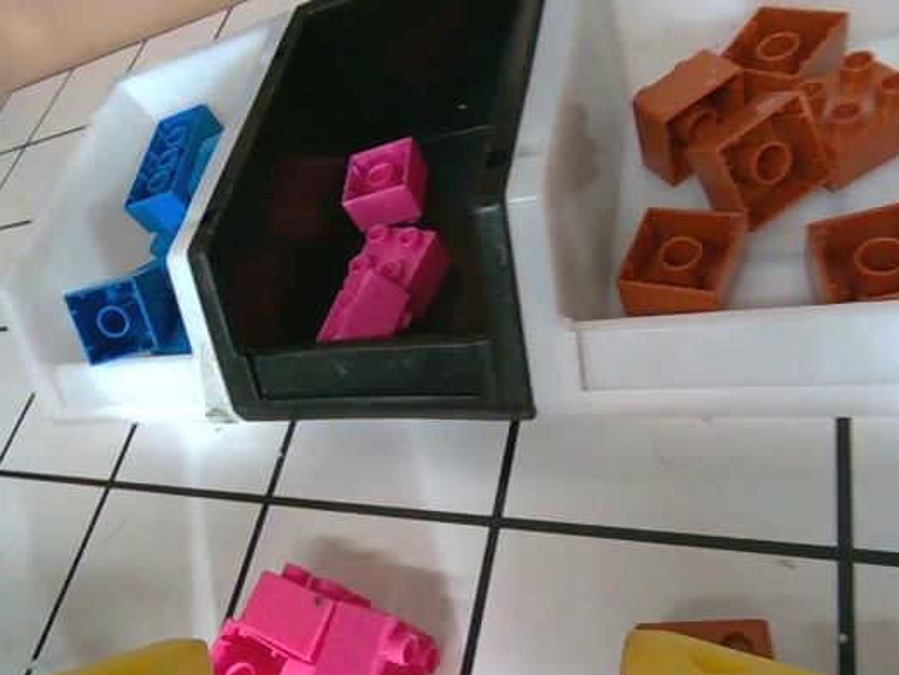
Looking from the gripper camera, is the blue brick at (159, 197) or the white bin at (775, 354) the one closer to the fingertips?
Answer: white bin
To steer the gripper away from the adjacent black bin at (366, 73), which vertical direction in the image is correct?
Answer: down
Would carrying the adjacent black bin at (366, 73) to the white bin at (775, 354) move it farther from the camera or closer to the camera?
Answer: closer
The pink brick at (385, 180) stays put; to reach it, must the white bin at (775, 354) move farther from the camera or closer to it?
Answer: farther
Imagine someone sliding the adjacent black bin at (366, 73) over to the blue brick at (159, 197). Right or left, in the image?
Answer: left
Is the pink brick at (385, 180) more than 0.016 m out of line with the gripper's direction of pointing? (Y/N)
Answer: Y
